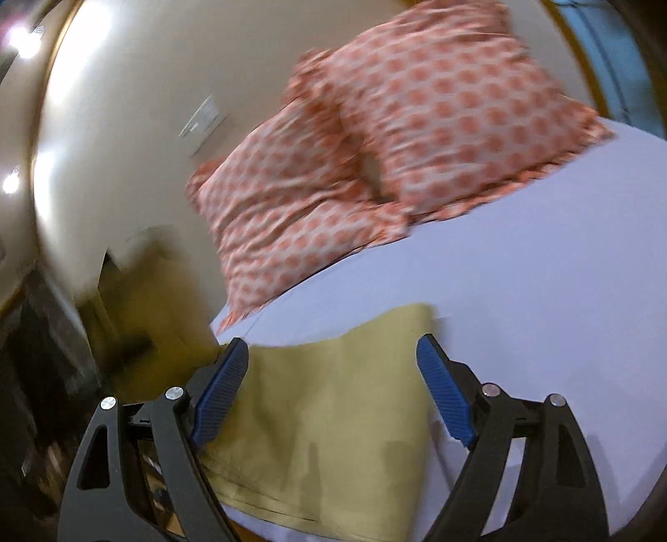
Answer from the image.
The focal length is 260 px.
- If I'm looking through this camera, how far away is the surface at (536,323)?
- ~15.1 cm.
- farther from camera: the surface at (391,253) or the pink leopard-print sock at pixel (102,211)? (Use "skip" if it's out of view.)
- skip
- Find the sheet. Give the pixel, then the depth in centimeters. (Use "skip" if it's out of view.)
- (542,313), 15.3 cm
